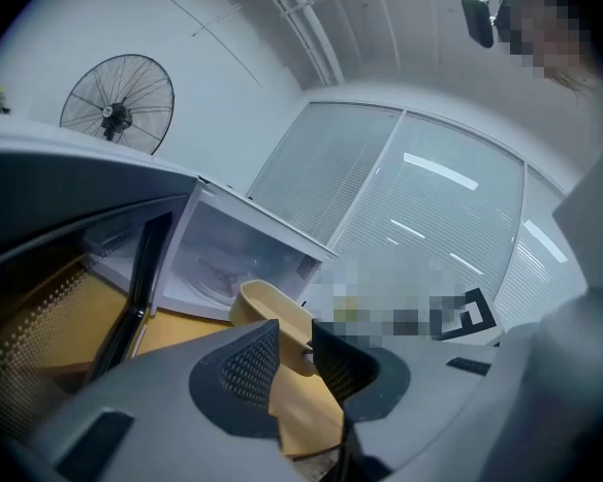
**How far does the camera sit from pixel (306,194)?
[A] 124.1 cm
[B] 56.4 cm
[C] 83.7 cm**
A

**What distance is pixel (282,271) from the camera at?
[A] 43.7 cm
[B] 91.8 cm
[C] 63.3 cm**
A

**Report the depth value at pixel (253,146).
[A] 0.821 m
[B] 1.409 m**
B

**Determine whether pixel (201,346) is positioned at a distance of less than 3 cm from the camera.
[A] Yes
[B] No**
B

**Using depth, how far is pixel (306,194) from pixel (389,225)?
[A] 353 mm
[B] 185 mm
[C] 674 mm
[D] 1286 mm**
C

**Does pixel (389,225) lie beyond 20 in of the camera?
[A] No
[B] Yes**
B

